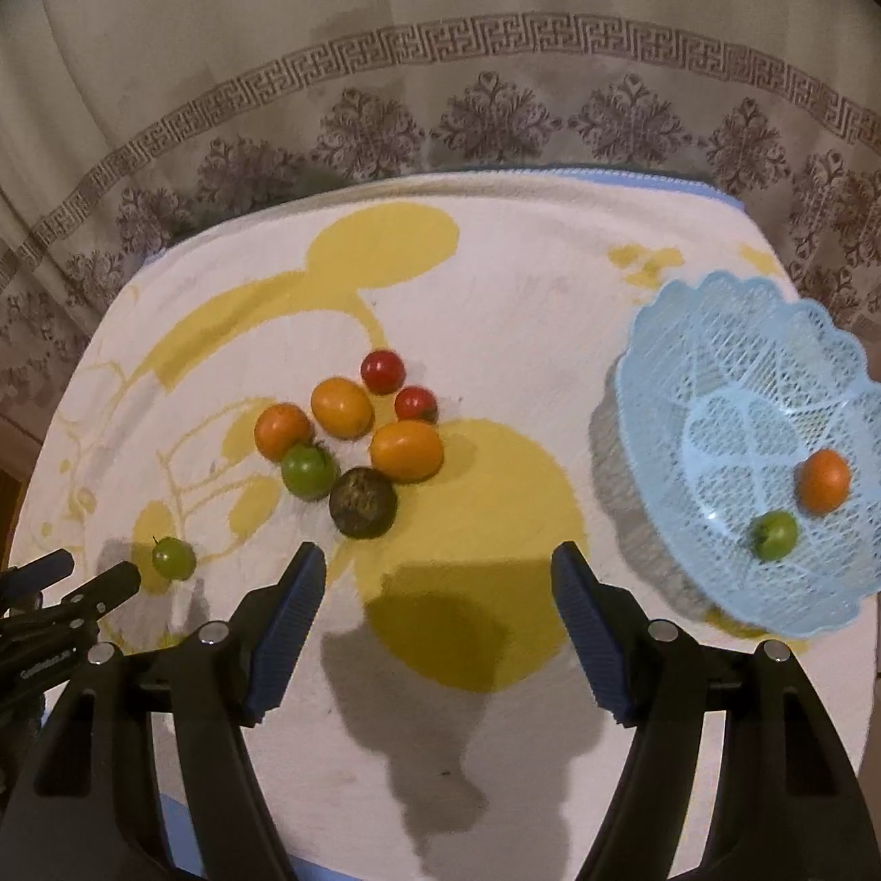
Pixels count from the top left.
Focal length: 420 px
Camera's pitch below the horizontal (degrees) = 63
